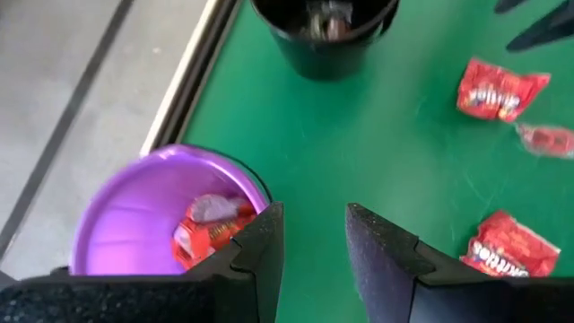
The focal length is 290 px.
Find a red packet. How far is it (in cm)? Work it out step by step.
Position in the image: (499, 92)
Edge pixels: (497, 118), (507, 69)
Apparent size = √((507 - 497)² + (118 - 69)²) = 50 px
Actual size ≈ 5.8 cm
Distance from the camera = focal length × actual size / apparent size = 290 × 5.8 / 50 = 33.6 cm
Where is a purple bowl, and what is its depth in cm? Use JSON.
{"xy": [134, 214], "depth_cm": 27.1}
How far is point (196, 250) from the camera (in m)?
0.305
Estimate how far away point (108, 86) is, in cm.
138.6
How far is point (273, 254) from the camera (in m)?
0.077
